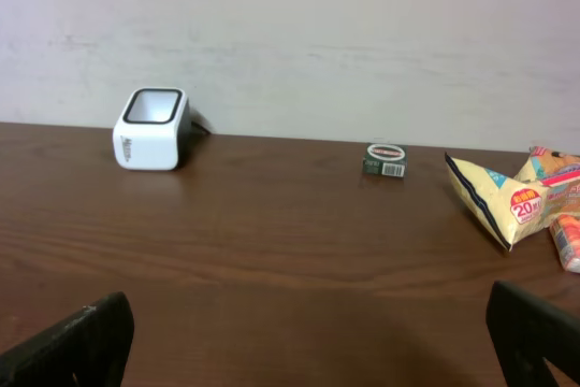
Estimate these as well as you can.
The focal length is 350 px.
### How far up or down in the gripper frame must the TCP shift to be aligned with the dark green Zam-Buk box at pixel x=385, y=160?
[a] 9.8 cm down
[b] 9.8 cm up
[a] 9.8 cm down

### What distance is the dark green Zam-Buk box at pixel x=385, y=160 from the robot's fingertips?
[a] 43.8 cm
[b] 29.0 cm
[a] 43.8 cm

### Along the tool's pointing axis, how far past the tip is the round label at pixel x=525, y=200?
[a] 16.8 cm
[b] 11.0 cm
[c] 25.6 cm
[c] 25.6 cm

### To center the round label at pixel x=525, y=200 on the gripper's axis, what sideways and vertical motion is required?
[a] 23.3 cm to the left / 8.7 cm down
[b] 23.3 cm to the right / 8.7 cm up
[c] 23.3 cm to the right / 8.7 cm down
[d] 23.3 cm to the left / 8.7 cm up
[c] 23.3 cm to the right / 8.7 cm down

